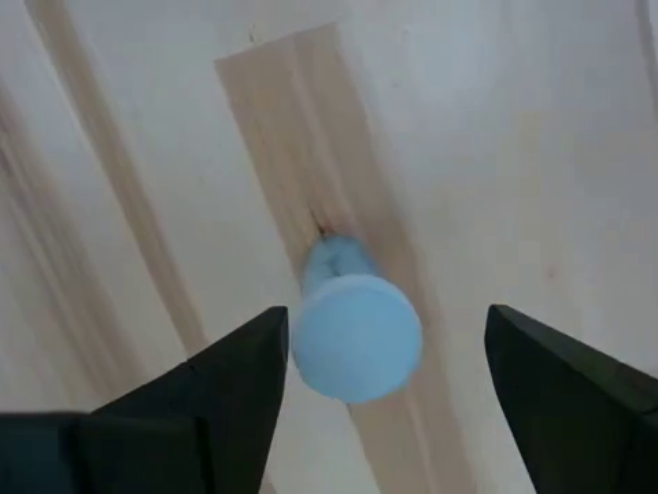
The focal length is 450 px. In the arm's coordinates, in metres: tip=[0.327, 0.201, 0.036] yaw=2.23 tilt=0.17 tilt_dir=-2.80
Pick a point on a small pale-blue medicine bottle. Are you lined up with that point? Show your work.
Small pale-blue medicine bottle: at (357, 336)
Going straight down, the gripper lands at: (389, 326)
Offset right in the image ≈ -0.009 m
Offset up in the image ≈ 0.005 m, after correcting for the viewing angle (in raw pixels, the point is below the landing spot)
Image right, in the arm's axes = (cos(yaw), sin(yaw)) = (cos(2.23), sin(2.23)) = (-0.612, 0.790)
Image up, in the arm's axes = (-sin(yaw), cos(yaw)) = (-0.790, -0.612)
Move = offset right * image right + offset up * image up = -0.009 * (-0.612, 0.790) + 0.005 * (-0.790, -0.612) = (0.002, -0.010) m
New position = tip + move = (0.327, 0.201) + (0.002, -0.010) = (0.329, 0.191) m
Length of the move = sqrt(0.002^2 + (-0.010)^2) = 0.010 m
Lined up (within 0.02 m)? 0.010 < 0.02, so yes
